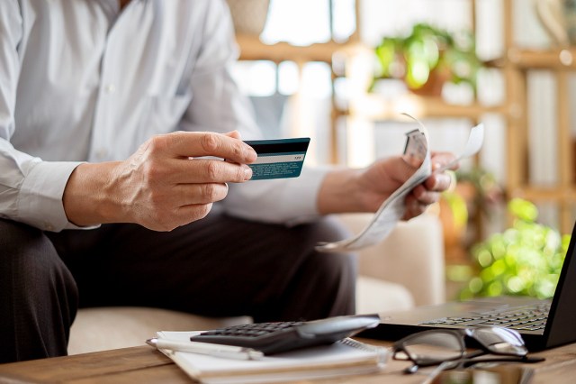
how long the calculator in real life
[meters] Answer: around 0.17 m
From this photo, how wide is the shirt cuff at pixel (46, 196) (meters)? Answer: around 0.08 m
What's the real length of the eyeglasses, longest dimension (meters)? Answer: around 0.14 m
